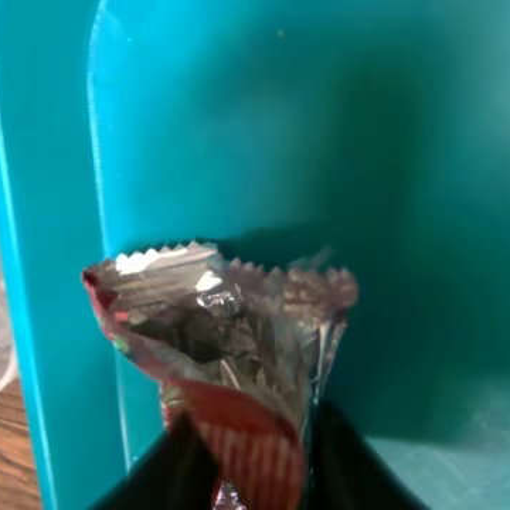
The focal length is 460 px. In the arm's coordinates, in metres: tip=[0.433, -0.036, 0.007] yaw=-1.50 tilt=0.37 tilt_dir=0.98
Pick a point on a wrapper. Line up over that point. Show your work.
Wrapper: at (227, 327)
Where the gripper would land: (259, 419)
Gap right in the picture: about -0.004 m
Gap up in the picture: about 0.021 m
Picture right, in the arm's axes = (cos(yaw), sin(yaw)) = (cos(-1.50), sin(-1.50)) = (0.071, -0.997)
Picture up, in the arm's axes = (-sin(yaw), cos(yaw)) = (0.997, 0.071)
Move = gap right * picture right + gap up * picture up = -0.004 * (0.071, -0.997) + 0.021 * (0.997, 0.071) = (0.021, 0.005) m
Goal = tip + move = (0.433, -0.036) + (0.021, 0.005) = (0.454, -0.031) m
Distance to move = sqrt(0.021^2 + 0.005^2) = 0.022 m
Lined up already (within 0.02 m)? 0.022 >= 0.02, so no
